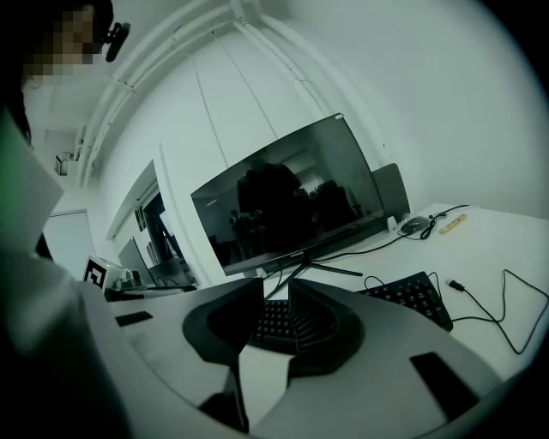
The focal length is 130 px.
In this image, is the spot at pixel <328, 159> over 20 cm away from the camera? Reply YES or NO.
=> YES
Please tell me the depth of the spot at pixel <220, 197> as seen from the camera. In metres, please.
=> 0.451 m
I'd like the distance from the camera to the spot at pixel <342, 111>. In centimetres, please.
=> 50.6 cm
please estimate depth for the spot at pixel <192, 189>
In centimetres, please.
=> 74.0 cm
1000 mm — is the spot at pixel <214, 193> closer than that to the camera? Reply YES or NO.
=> YES
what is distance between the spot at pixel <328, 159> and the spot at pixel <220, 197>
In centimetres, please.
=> 38.7 cm
